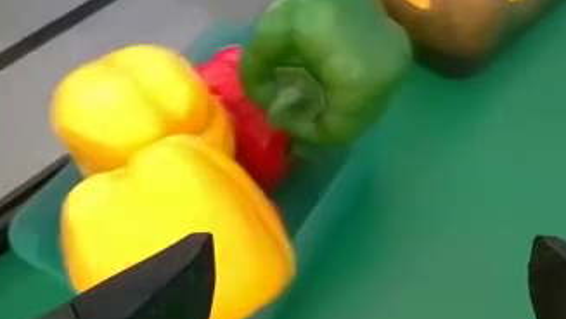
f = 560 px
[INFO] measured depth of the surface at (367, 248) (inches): 12.9
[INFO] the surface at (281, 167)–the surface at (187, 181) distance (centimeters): 12.4
